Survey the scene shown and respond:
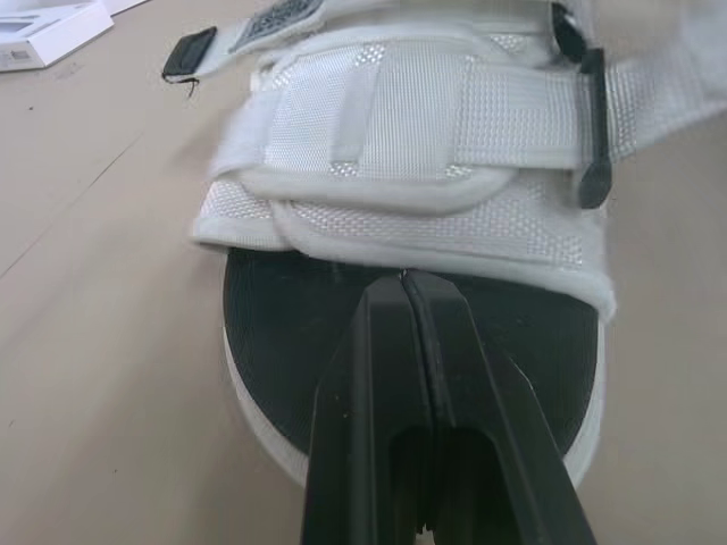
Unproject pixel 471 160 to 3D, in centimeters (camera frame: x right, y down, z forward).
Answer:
(2.3, -2.4, 10.0)

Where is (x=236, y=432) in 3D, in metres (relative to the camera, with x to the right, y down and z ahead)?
(-0.030, 0.039, 0.104)

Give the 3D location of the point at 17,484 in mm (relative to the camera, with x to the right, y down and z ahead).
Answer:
(-83, 52, 104)

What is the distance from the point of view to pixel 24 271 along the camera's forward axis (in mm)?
166

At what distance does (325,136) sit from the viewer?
10.9 centimetres

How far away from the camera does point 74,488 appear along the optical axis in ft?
0.332

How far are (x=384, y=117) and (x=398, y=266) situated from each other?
35mm

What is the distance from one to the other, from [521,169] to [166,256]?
0.120 meters

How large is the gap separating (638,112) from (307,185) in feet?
0.242

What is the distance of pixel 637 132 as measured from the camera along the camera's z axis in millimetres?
93

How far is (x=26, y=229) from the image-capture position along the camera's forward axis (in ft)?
0.616

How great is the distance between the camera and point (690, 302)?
106mm

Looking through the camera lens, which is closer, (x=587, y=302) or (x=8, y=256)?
(x=587, y=302)

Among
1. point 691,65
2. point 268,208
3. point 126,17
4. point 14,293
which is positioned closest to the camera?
point 691,65

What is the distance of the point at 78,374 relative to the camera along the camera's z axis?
0.410 ft

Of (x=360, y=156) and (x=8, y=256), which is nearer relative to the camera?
(x=360, y=156)

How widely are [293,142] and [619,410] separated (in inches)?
3.77

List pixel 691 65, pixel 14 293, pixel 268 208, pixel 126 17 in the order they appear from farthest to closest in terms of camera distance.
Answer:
pixel 126 17, pixel 14 293, pixel 268 208, pixel 691 65

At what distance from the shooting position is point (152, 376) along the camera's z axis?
12.0cm

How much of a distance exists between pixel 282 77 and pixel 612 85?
8.3cm

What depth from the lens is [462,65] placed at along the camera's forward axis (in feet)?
0.356

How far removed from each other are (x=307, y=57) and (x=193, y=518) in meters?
0.118
